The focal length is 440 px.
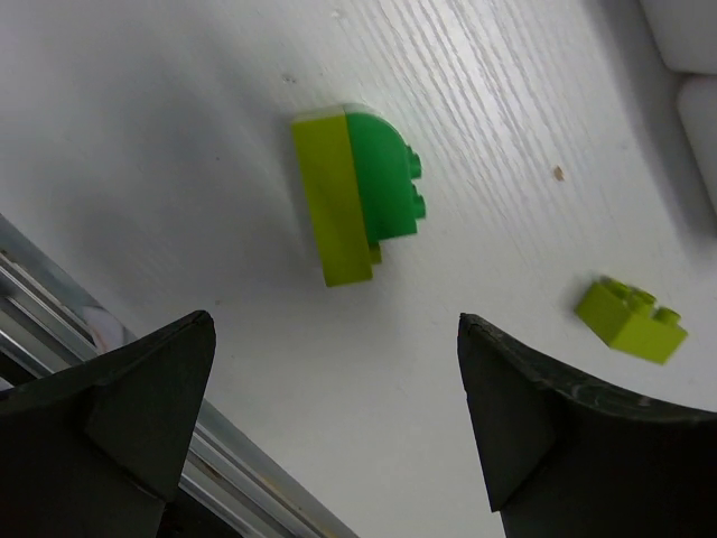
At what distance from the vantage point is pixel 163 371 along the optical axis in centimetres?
10.9

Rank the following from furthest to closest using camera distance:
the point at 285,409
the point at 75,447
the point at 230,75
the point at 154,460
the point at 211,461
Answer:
the point at 211,461 > the point at 285,409 > the point at 230,75 > the point at 154,460 > the point at 75,447

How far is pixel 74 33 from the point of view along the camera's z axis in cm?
16.0

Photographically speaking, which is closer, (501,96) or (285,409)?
(501,96)

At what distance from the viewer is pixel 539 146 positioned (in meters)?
0.185

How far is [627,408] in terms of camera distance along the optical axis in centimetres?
7.0

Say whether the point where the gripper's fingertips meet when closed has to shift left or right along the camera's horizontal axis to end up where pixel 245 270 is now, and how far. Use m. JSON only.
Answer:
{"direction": "left", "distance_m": 0.043}

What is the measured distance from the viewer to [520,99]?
0.578 feet

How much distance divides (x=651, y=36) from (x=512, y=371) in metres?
0.156

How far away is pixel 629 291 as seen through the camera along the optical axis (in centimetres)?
20.2

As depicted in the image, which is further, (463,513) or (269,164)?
(463,513)

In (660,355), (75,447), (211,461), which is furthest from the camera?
(211,461)

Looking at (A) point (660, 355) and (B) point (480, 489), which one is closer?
(A) point (660, 355)

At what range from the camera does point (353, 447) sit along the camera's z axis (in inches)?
10.16

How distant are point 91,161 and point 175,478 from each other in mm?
133

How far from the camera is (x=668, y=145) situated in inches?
7.37

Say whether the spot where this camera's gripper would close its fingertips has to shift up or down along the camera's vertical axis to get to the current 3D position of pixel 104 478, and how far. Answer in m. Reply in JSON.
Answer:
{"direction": "down", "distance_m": 0.023}

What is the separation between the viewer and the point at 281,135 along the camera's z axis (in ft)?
0.587

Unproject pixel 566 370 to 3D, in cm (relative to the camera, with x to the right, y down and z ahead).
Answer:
(4.7, 2.1, 9.4)

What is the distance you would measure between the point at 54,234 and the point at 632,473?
0.221 meters

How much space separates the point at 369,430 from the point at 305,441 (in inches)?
1.48

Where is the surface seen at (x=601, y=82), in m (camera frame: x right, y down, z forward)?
(0.101, -0.077, 0.175)

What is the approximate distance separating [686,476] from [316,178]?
12.8 centimetres

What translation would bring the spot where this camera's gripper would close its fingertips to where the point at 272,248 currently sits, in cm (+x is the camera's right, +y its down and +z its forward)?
(-3.0, -2.8, 5.1)

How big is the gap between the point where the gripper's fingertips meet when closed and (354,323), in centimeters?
7.1

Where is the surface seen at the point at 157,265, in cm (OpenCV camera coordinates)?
(-8.9, -0.4, 20.2)

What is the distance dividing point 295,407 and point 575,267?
0.162 meters
